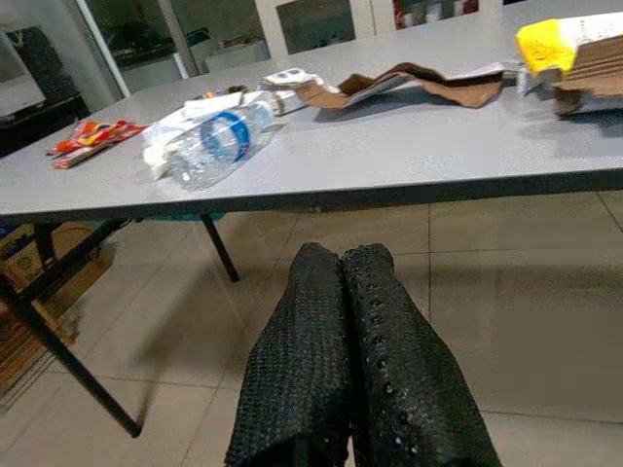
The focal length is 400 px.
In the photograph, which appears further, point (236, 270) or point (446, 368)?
point (236, 270)

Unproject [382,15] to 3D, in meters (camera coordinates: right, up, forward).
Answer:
(0.226, 0.665, 1.203)

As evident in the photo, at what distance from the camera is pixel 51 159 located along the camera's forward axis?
0.699 m

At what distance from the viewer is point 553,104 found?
34.2 centimetres

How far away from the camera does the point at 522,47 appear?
383 millimetres

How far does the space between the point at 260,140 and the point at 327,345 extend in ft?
1.415

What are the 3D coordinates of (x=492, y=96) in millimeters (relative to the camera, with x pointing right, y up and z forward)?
(185, 135, 393)

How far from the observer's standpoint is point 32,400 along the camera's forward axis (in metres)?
1.228

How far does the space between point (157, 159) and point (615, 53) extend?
43.2 cm

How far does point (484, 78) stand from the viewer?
16.18 inches

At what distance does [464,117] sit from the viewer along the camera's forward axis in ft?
1.215

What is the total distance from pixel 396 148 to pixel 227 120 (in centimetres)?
18.2

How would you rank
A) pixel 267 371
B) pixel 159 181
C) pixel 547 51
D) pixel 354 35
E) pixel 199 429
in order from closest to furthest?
1. pixel 267 371
2. pixel 547 51
3. pixel 159 181
4. pixel 199 429
5. pixel 354 35

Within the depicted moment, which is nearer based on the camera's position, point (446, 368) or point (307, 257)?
point (446, 368)

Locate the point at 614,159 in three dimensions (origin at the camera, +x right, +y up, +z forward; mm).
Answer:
(202, 47, 257)

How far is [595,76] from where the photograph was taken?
0.987ft

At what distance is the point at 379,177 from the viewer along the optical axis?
320 millimetres

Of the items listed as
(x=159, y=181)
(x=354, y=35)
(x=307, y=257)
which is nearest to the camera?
(x=307, y=257)

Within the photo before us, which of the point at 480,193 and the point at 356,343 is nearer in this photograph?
the point at 356,343

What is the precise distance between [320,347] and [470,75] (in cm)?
43.0

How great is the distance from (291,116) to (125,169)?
0.236 m

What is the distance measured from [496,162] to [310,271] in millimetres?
257

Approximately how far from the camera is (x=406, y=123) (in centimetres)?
39.7
